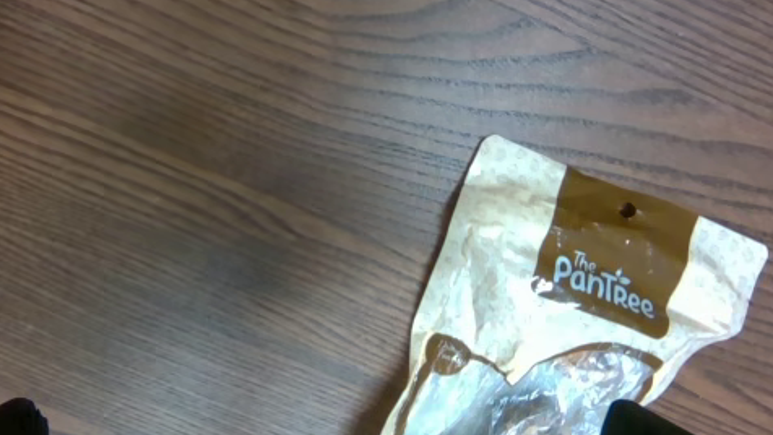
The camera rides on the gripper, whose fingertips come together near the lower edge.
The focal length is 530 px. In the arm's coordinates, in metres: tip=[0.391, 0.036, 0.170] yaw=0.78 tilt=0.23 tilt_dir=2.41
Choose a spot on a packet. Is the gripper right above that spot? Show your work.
Packet: at (591, 283)
Spot straight below the gripper: (317, 233)
Gap right in the image ≈ 0.129 m
Gap up in the image ≈ -0.018 m
Image right, in the arm's axes = (cos(yaw), sin(yaw)) = (cos(0.78), sin(0.78)) = (0.711, 0.703)
Image up, in the arm's axes = (-sin(yaw), cos(yaw)) = (-0.703, 0.711)
Move = gap right × image right + gap up × image up = 0.129 × (0.711, 0.703) + (-0.018) × (-0.703, 0.711) = (0.104, 0.078) m
New position = tip + move = (0.391, 0.036) + (0.104, 0.078) = (0.495, 0.114) m
Distance to move = √(0.104² + 0.078²) = 0.130 m
Lined up (within 0.02 m)? 0.130 ≥ 0.02, so no
